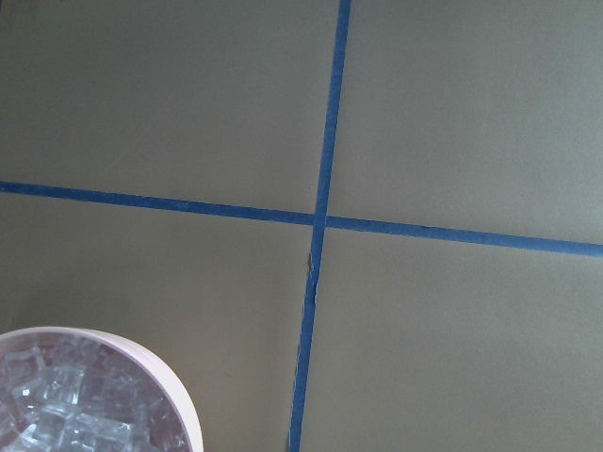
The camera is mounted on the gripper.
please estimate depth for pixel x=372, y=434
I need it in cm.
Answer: Looks like 36.0 cm.
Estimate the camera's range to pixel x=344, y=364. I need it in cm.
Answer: Roughly 36.5 cm.
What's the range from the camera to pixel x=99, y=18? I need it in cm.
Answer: It's roughly 40.0 cm from the lens.
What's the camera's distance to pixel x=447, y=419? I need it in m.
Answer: 0.357 m, roughly.
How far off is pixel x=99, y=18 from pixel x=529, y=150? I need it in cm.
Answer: Somewhere around 40.1 cm.
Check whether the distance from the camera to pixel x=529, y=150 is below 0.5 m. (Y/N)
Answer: Y
